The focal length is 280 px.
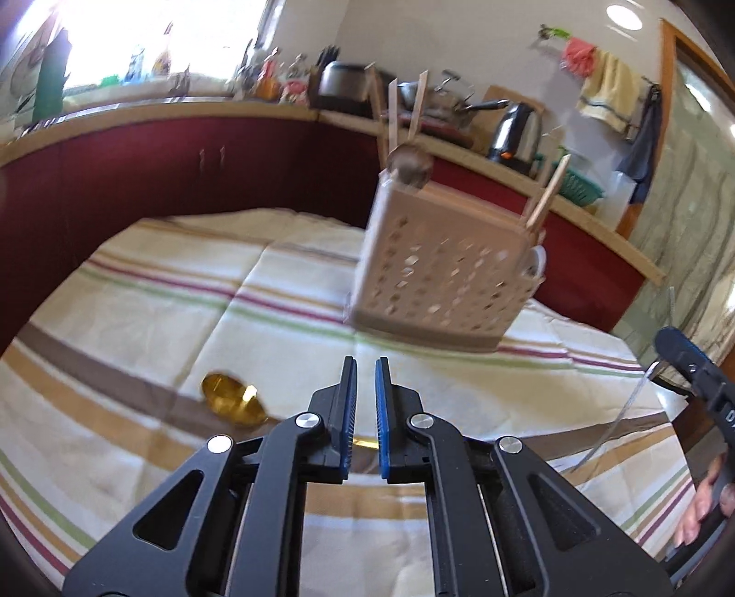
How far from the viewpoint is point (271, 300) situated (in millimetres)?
280

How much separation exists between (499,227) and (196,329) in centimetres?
27.4

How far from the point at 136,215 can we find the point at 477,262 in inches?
27.66

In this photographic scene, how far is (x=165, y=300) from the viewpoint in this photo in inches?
9.14

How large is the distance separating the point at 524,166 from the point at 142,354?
942 mm

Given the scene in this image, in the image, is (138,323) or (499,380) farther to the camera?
(499,380)

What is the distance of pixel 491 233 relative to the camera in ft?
0.693

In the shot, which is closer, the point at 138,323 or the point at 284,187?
the point at 138,323

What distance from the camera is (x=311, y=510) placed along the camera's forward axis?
0.135 metres

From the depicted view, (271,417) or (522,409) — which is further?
(522,409)

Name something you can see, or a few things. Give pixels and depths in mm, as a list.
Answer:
- gold spoon (232, 397): 170 mm

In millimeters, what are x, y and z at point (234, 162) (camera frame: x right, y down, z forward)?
(-365, -367, 650)

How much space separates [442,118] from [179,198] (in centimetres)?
83.8

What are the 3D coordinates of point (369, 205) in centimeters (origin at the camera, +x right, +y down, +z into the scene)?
(0.5, -27.8, 83.1)

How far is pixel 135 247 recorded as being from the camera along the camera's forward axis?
28.1cm

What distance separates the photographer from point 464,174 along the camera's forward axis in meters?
0.636

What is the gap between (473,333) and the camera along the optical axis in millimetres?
283

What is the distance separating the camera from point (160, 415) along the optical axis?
148mm
